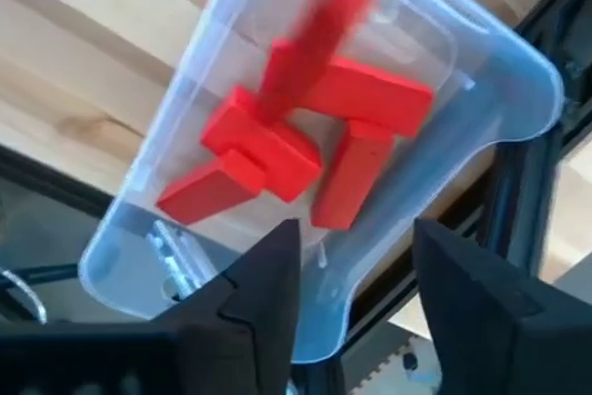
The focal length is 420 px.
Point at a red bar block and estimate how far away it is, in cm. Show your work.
Location: (277, 147)
Endpoints: (216, 110), (310, 183)
Apparent size = sqrt((310 - 216)^2 + (183 - 110)^2) = 119 px
Physical size ≈ 6.2 cm
Depth = focal length * physical size / apparent size = 420 * 6.2 / 119 = 21.9 cm
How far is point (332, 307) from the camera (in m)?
0.249
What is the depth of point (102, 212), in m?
0.267
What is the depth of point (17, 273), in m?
1.290
